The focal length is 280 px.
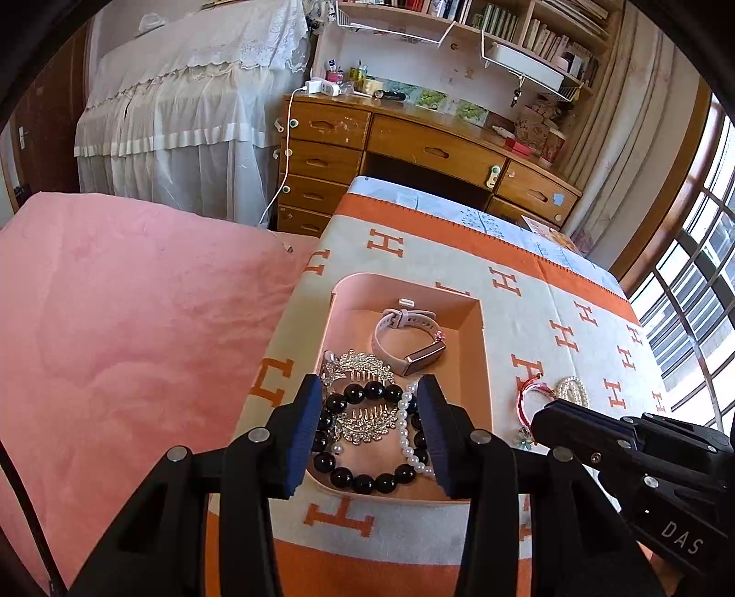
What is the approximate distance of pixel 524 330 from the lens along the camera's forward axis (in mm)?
304

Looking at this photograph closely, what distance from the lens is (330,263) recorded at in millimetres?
309

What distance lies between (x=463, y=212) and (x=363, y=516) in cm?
48.6

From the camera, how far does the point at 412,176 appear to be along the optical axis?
99.5 centimetres

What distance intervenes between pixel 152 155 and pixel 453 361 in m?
1.425

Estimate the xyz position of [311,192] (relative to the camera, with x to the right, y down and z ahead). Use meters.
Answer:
(-0.222, -0.489, 1.069)

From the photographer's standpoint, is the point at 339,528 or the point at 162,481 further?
the point at 339,528

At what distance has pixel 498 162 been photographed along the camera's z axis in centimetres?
81.5

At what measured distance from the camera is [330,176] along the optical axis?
3.303 feet

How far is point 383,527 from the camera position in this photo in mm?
154

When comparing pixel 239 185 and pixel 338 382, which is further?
pixel 239 185

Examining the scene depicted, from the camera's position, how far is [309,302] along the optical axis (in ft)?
0.888

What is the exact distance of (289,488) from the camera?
0.063 m

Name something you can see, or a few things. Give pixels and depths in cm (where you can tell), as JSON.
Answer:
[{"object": "wooden desk", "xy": [437, 152], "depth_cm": 85.2}, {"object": "silver comb", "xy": [363, 363], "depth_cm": 21.9}, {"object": "black bead bracelet", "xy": [363, 482]}, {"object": "pink bedspread", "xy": [115, 345]}, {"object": "pale watch", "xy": [416, 354], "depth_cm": 22.3}, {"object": "pearl strand", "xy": [404, 427]}]

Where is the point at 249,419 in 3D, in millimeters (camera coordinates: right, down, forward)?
(-88, 81, 189)

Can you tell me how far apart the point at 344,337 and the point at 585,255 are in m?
1.159

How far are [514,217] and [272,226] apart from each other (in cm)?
107.2
